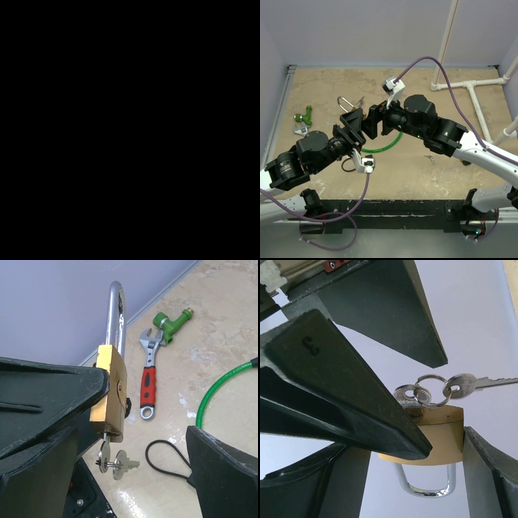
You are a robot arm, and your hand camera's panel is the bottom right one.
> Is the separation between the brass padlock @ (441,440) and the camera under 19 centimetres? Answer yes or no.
Yes.
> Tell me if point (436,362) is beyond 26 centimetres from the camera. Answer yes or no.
No.
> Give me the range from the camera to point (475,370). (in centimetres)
I'd say 68 centimetres.
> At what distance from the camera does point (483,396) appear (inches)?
27 inches or so.
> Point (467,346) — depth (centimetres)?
Roughly 68 centimetres from the viewpoint.
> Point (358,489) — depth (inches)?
The camera is 4 inches from point (358,489).
